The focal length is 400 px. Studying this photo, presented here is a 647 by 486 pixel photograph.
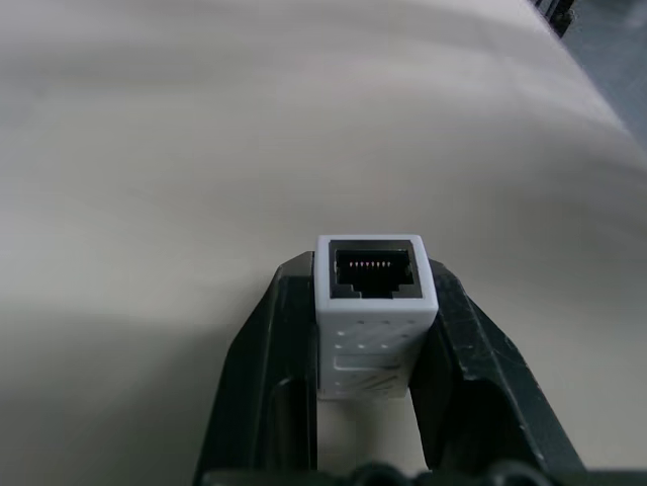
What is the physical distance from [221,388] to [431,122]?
153mm

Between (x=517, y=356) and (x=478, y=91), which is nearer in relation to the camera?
(x=517, y=356)

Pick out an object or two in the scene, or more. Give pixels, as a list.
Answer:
- white coupler (374,293)

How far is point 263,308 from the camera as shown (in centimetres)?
7.1

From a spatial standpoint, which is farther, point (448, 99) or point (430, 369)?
point (448, 99)

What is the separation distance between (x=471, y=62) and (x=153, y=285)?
0.690 ft

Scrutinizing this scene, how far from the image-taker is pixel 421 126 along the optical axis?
0.172 m

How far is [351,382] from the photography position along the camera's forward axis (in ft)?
0.264

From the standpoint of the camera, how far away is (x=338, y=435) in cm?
8.2

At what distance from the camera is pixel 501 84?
212 millimetres

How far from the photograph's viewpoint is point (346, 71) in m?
0.194

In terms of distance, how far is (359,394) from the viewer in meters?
0.084

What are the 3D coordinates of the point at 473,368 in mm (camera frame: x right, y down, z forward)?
(23, 19, 60)

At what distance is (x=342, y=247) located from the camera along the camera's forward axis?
0.077m

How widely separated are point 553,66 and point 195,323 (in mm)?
255

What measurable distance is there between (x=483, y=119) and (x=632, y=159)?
70 mm

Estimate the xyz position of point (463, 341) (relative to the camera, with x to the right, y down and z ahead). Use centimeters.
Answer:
(2.2, 1.5, 6.3)
